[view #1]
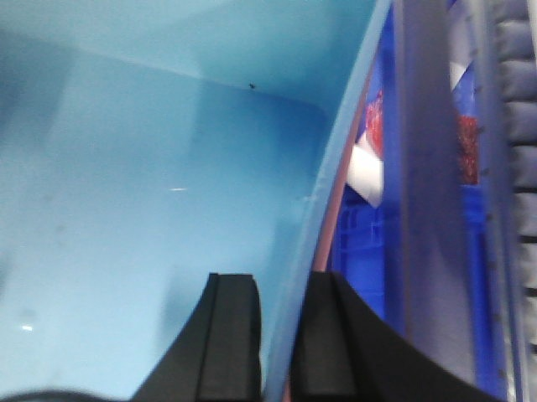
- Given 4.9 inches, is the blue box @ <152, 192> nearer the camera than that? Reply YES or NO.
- NO.
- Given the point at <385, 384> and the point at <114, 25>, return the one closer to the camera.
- The point at <385, 384>.
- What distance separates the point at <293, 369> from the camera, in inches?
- 3.5 inches.
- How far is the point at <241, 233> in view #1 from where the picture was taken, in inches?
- 9.2 inches.
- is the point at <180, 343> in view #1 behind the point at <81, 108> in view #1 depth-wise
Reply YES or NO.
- NO.
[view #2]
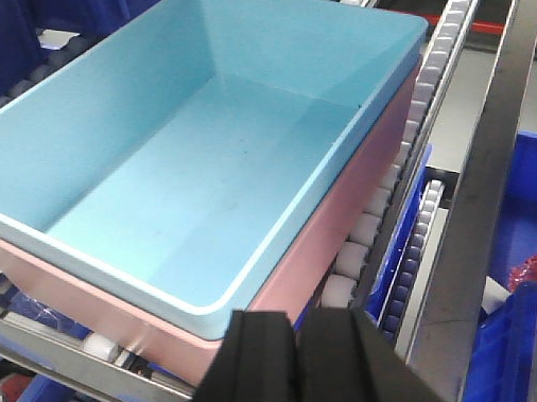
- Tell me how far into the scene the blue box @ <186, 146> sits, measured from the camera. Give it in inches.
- 19.0 inches.
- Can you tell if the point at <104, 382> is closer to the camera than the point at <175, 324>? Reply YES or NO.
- NO.
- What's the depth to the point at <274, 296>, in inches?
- 12.6 inches.
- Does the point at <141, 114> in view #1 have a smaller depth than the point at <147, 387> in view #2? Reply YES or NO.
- YES.
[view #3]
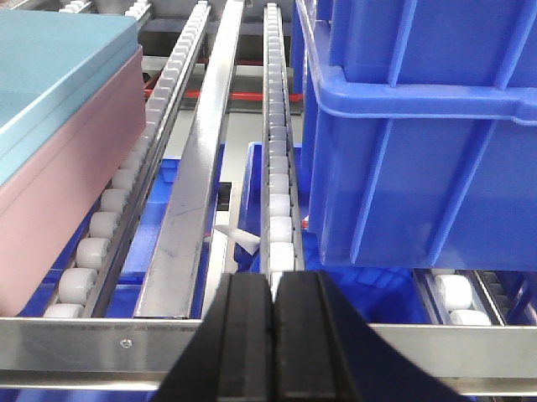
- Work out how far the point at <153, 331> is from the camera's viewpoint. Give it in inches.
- 11.3 inches.
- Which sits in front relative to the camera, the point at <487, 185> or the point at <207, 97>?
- The point at <487, 185>.
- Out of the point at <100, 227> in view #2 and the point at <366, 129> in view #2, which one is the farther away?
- The point at <100, 227> in view #2.
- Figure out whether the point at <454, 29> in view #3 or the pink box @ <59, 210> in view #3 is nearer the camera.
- The point at <454, 29> in view #3.
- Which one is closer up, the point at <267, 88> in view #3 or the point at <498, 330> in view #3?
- The point at <498, 330> in view #3.
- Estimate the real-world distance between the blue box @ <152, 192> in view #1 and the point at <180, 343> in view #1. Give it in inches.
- 5.8 inches.
